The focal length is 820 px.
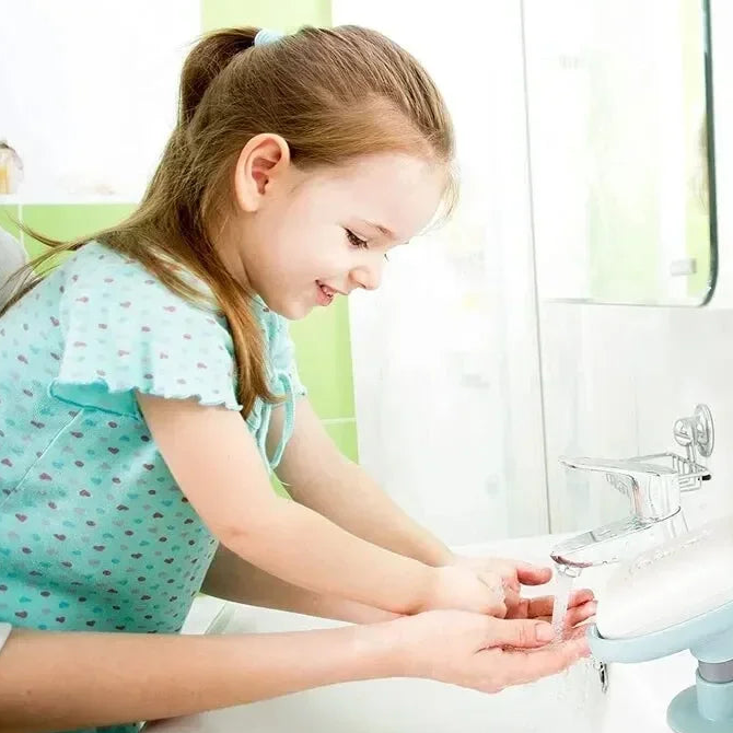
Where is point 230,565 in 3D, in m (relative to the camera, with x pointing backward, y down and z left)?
(-0.80, 0.19, 0.13)

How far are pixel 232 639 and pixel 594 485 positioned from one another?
64 centimetres

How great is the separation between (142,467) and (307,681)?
0.65 ft

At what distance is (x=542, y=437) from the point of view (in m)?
1.19

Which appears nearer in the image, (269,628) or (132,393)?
(132,393)

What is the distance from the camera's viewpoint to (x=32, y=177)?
116 centimetres

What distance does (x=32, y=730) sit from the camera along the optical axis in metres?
0.55

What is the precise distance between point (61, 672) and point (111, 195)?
0.79 metres

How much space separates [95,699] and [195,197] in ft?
1.30

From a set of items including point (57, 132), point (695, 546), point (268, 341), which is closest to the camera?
point (695, 546)

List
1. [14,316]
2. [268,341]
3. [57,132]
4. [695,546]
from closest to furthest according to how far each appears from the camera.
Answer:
[695,546] < [14,316] < [268,341] < [57,132]

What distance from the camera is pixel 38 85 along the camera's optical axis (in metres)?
1.15

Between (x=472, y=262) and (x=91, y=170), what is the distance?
563mm

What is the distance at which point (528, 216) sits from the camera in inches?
45.4

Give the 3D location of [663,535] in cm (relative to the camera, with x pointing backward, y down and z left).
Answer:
(-59, 12, -21)

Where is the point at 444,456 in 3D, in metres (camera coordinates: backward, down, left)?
(-1.21, 0.13, -0.12)

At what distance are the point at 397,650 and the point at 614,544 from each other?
165mm

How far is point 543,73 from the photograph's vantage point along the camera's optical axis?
3.13 feet

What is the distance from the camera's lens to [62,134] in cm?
116

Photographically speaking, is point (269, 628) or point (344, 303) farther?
point (344, 303)

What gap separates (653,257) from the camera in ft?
2.04

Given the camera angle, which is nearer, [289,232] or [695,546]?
[695,546]

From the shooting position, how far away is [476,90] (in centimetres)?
114
